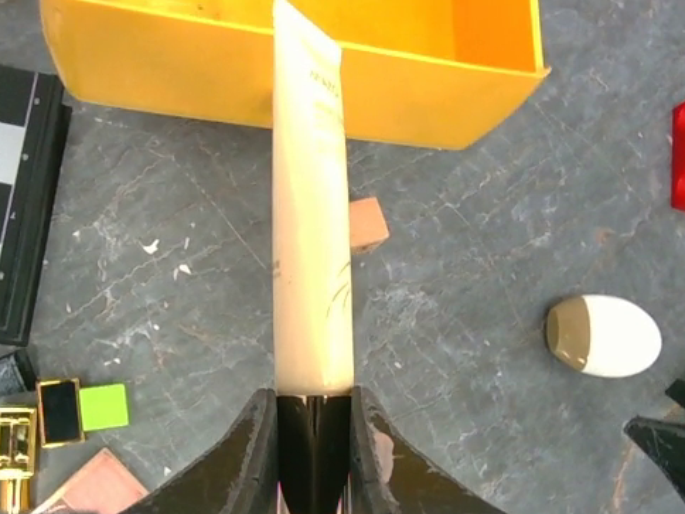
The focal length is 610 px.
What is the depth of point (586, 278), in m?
0.483
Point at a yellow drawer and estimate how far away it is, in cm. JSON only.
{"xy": [160, 46], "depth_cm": 25.5}
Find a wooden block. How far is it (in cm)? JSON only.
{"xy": [368, 227], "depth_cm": 40.6}
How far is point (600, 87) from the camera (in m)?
0.519
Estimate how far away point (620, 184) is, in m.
0.507
